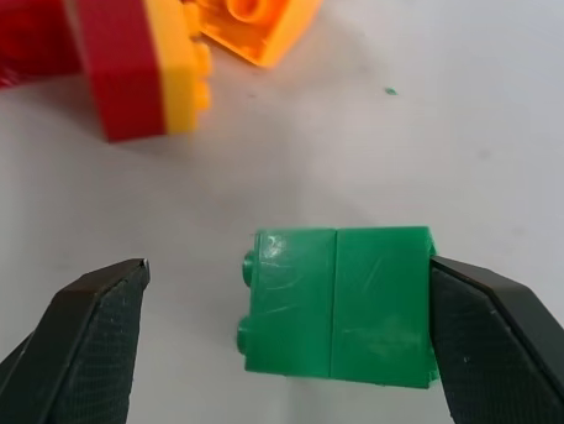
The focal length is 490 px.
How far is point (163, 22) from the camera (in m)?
0.135
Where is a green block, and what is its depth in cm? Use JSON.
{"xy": [284, 338], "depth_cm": 10.4}
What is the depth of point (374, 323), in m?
0.099
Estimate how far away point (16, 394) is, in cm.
6.1
